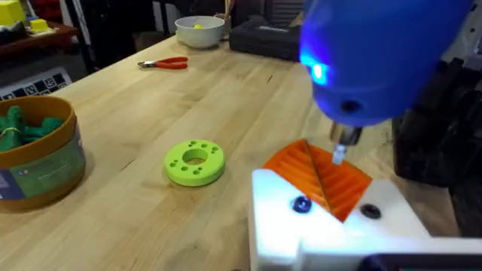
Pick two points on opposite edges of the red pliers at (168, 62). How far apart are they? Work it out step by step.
Real size ~ 12.6 cm
Edges: (138, 62), (186, 62)
Size in pixels = 186 - 138 = 48 px
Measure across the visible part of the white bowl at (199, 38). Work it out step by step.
Real size ~ 13.7 cm
Edges: (176, 32), (222, 32)
Size in pixels = 222 - 176 = 46 px
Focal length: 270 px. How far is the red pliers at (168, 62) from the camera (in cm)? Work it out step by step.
Depth = focal length * real size / size in pixels = 270 * 12.6 / 48 = 70.9 cm
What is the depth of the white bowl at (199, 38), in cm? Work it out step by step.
Depth = focal length * real size / size in pixels = 270 * 13.7 / 46 = 80.4 cm
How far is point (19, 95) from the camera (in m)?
1.35
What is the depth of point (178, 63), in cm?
74.5
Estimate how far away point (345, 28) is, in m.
0.07
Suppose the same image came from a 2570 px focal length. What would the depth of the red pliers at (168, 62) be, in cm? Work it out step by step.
Depth = focal length * real size / size in pixels = 2570 * 12.6 / 48 = 674.6 cm
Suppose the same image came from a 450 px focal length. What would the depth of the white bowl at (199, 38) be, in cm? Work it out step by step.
Depth = focal length * real size / size in pixels = 450 * 13.7 / 46 = 134.0 cm
